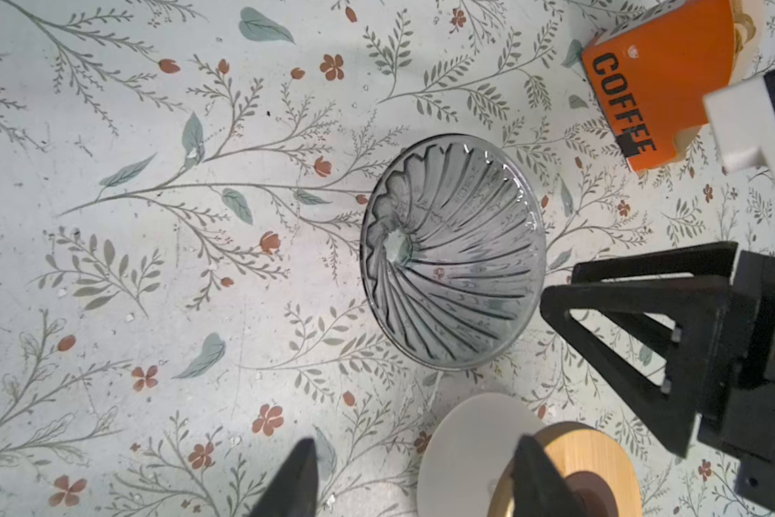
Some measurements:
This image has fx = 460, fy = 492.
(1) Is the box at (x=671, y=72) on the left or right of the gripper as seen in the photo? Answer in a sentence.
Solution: The lateral correction needed for the box at (x=671, y=72) is to the right.
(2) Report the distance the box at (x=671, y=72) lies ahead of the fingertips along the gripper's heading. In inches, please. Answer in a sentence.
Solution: Depth-wise, along the approach, the box at (x=671, y=72) lies in front of the fingers by 11.1 in.
